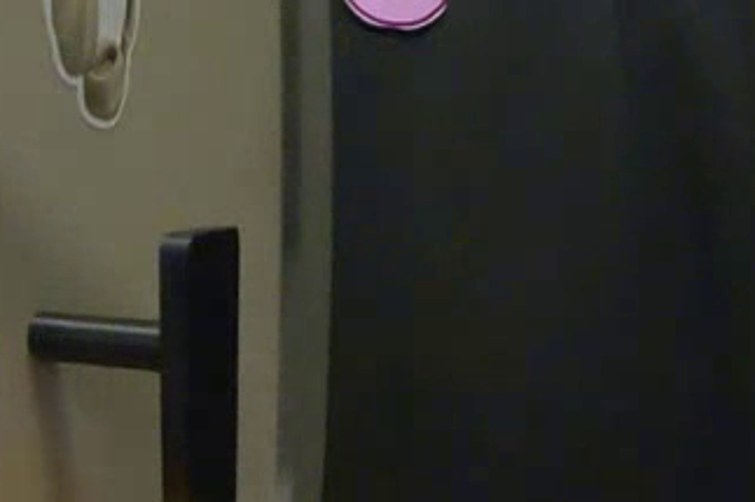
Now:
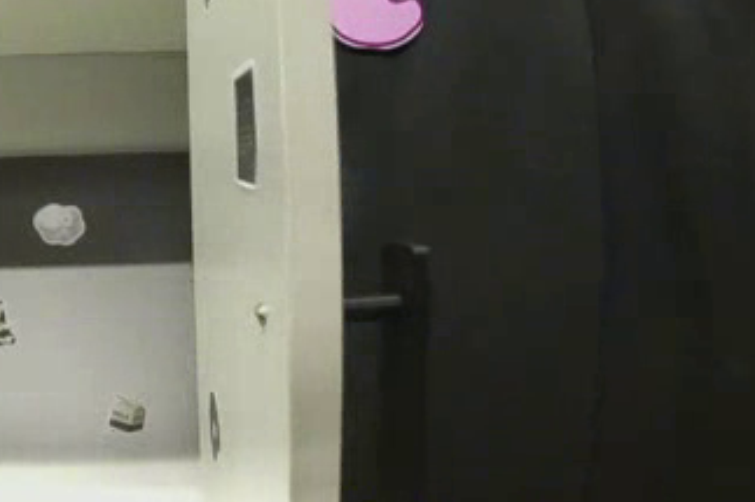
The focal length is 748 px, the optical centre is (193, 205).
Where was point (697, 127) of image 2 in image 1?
[730, 127]
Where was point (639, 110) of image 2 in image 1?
[667, 108]
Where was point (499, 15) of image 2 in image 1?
[525, 0]
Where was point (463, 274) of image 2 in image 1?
[481, 276]
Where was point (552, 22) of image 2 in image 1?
[579, 10]
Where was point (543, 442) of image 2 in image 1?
[554, 457]
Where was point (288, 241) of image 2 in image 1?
moved
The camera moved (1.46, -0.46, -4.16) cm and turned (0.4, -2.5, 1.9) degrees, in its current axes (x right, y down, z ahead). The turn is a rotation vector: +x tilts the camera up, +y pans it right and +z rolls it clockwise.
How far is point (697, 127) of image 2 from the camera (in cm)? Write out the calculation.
Match in image 1: (730, 127)
Lens distortion: too large to triangulate
Estimated depth ≈ 36.2 cm
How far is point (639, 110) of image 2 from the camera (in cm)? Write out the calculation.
Match in image 1: (667, 108)
Lens distortion: too large to triangulate
Estimated depth ≈ 40.4 cm
